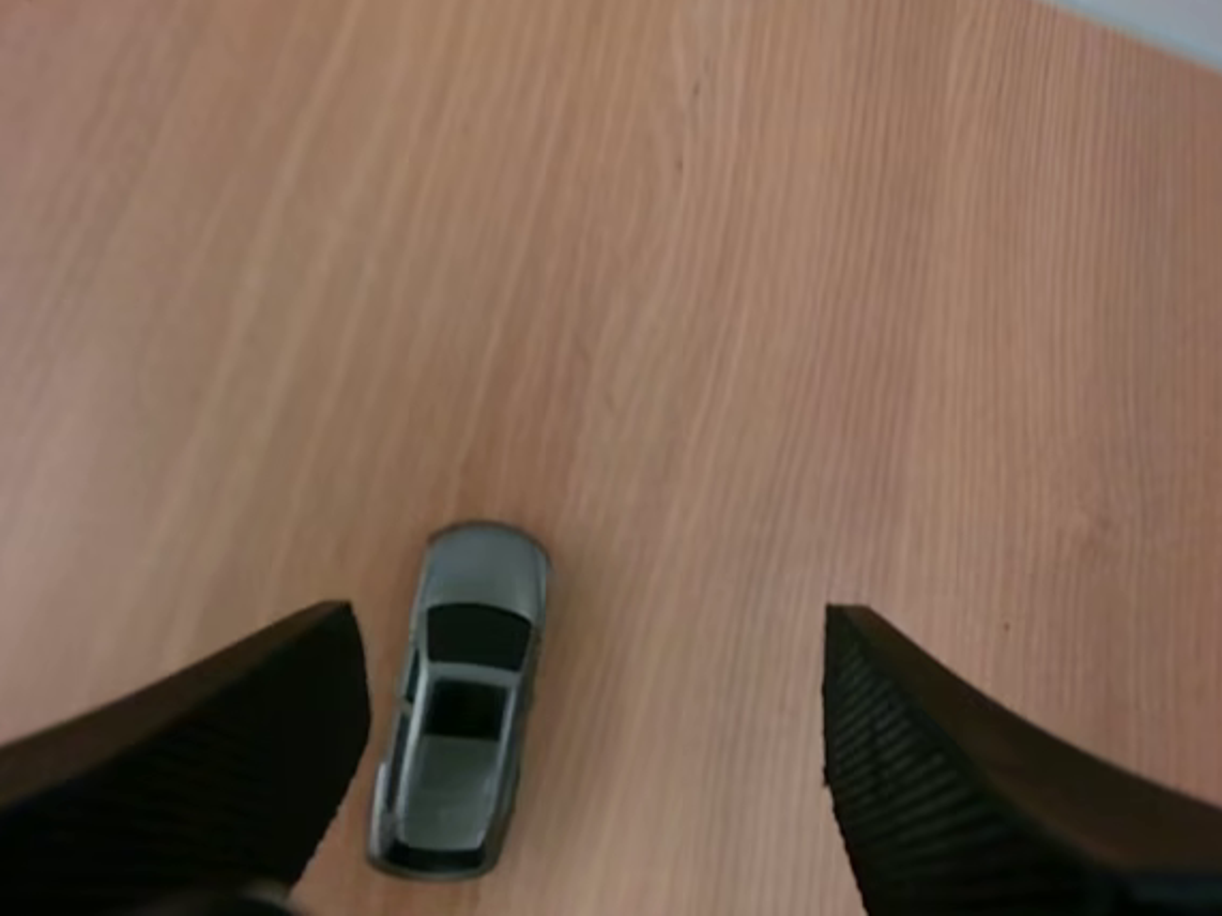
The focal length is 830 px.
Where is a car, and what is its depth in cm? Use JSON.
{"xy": [448, 777], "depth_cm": 15.0}
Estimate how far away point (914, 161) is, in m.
0.23
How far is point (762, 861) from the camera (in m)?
0.18
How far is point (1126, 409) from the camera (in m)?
0.23
